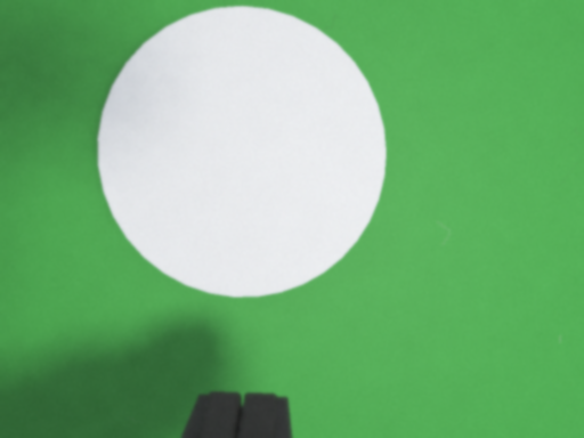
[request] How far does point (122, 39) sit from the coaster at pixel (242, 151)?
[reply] 0.047 m.
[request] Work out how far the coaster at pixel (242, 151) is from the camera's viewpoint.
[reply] 0.141 m.
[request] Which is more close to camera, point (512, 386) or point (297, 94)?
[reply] Point (297, 94).
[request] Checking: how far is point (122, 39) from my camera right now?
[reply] 0.133 m.
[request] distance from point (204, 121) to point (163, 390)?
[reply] 0.089 m.
